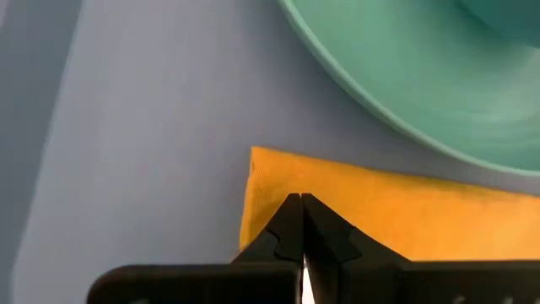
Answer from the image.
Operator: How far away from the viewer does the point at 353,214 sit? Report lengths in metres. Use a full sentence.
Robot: The camera is separated from the point at 353,214 by 0.121m.
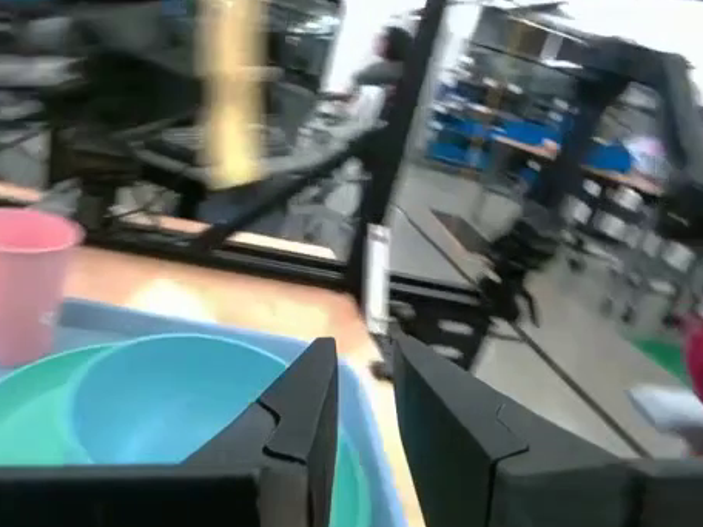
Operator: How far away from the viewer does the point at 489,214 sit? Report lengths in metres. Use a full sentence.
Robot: The camera is separated from the point at 489,214 by 5.188m.
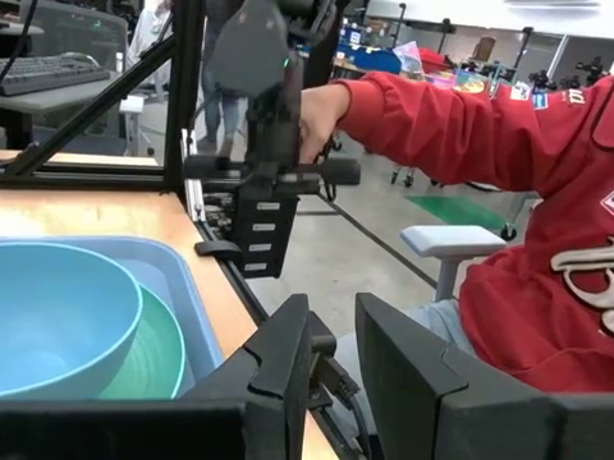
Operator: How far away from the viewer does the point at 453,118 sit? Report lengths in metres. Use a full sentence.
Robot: The camera is separated from the point at 453,118 by 0.521m.
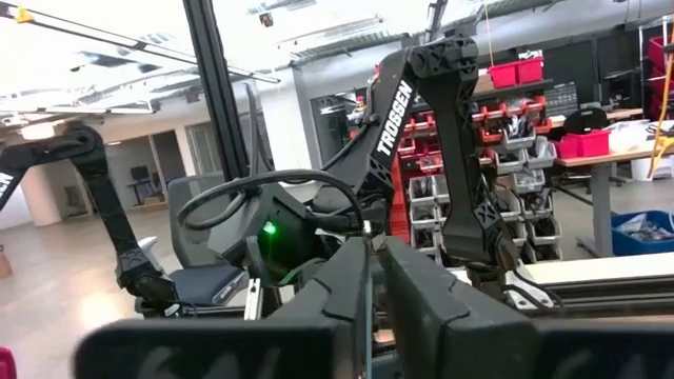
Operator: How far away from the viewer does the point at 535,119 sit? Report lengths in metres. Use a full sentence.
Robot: The camera is separated from the point at 535,119 by 1.925m.
